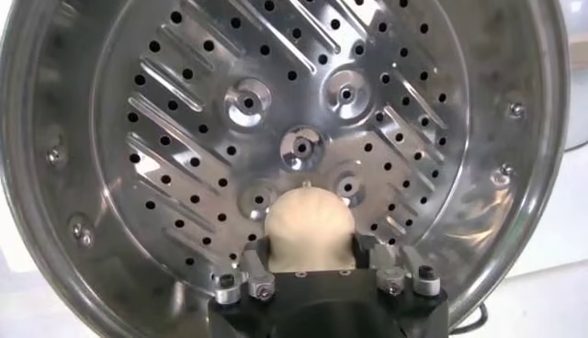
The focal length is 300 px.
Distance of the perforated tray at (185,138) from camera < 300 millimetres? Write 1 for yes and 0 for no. 1
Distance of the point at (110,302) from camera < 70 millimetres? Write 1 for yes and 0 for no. 0
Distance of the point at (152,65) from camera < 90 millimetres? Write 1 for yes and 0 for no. 0
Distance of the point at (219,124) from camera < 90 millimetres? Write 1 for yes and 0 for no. 0
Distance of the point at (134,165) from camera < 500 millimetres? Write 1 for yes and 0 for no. 1
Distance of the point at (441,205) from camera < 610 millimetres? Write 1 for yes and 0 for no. 1
